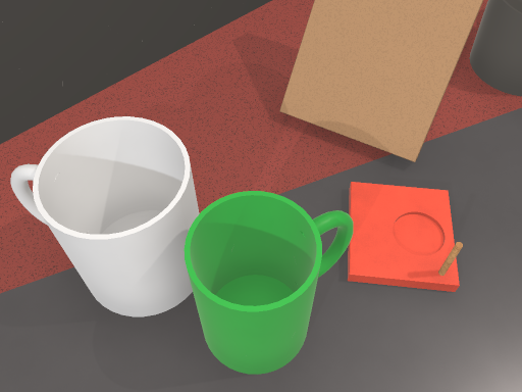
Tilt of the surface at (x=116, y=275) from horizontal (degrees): 90°
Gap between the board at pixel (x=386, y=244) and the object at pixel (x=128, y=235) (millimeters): 103 mm
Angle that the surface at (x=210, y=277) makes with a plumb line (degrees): 0°
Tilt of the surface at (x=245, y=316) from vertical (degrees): 0°
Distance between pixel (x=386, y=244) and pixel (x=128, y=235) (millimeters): 191 mm
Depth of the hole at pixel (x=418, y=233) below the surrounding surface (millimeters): 3 mm
